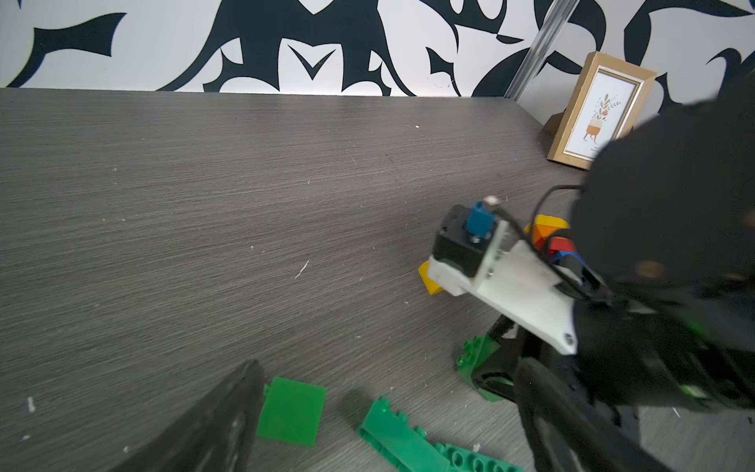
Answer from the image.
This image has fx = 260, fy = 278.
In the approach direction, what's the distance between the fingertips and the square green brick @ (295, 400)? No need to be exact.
Around 2 inches.
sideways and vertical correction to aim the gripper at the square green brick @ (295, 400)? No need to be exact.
Left: 2 inches, then down: 4 inches.
